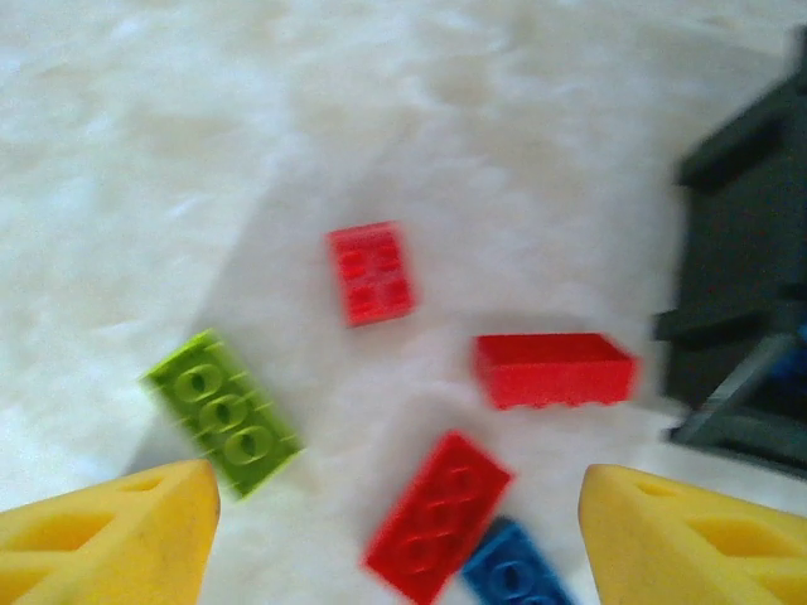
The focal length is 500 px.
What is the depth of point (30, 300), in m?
0.218
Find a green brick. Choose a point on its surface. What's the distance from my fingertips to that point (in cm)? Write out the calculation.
Where the fingertips would meet: pixel (399, 487), depth ≈ 9.4 cm
Green brick: pixel (222, 412), depth ≈ 20.0 cm
Ahead = object depth - fingertip depth = 20.0 - 9.4 = 10.6 cm
Right of the fingertips ≈ -7.1 cm
Down from the fingertips ≈ 0.9 cm
Total distance = sqrt(ahead^2 + right^2 + down^2) = sqrt(10.6^2 + (-7.1)^2 + 0.9^2) = 12.8 cm
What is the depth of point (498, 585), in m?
0.194
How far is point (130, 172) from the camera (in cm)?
23.8
